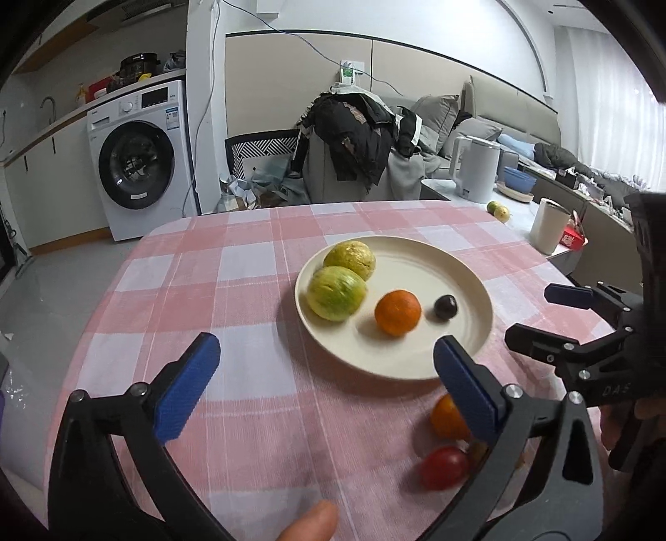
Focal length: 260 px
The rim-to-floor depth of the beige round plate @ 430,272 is 0.8 inches.
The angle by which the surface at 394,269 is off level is 6°.
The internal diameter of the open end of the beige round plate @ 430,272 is 7.4 inches.
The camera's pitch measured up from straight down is 53°.
